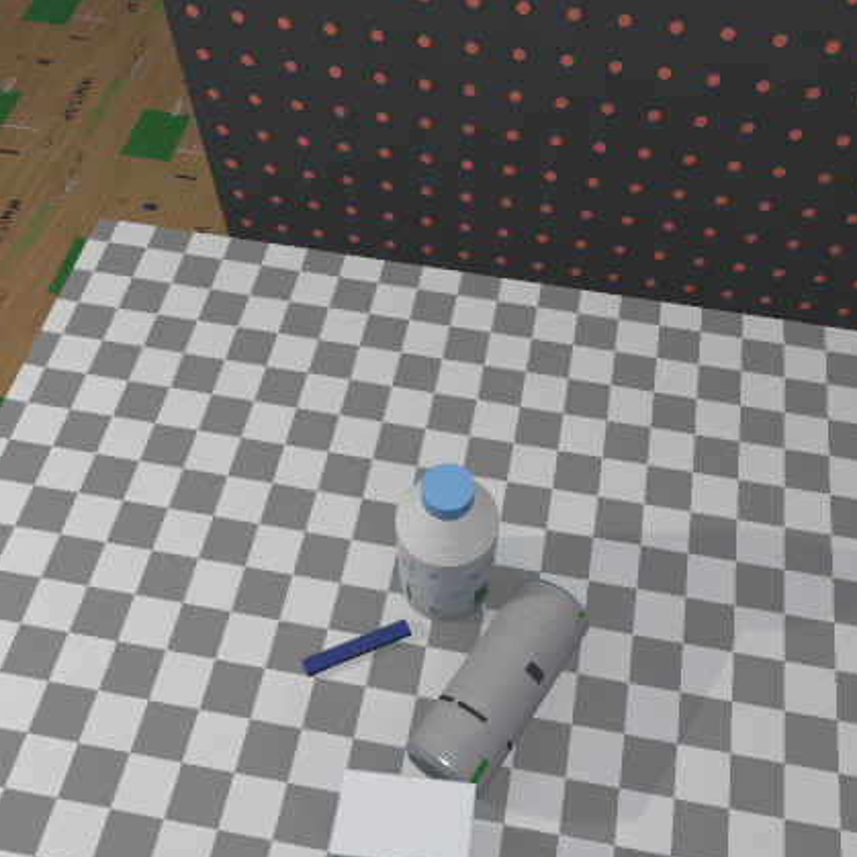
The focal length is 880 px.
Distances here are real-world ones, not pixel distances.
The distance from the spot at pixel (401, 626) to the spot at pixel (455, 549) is 0.102 m.
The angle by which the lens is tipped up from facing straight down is 33°.
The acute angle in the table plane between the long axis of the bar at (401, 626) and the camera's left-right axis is 23°.
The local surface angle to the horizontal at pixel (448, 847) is 0°.
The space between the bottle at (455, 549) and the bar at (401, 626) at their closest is 0.010 m.
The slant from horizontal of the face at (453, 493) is 0°.
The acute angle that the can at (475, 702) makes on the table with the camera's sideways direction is 55°.
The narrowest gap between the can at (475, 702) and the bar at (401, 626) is 0.046 m.
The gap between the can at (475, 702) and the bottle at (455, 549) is 0.016 m.
